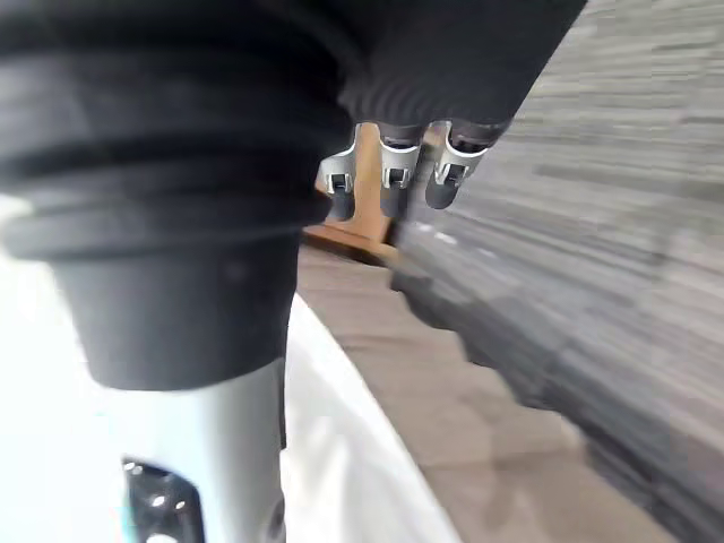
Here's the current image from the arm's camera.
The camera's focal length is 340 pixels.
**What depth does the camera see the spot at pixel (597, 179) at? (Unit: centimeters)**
65.4 cm

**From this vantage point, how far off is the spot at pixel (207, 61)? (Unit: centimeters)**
3.9 cm

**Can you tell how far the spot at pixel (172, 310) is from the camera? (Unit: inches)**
1.9 in

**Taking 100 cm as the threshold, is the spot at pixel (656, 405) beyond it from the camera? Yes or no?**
No

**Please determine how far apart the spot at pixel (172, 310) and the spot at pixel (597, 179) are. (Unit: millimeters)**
808 mm

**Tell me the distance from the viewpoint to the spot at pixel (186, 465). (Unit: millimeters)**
55 mm

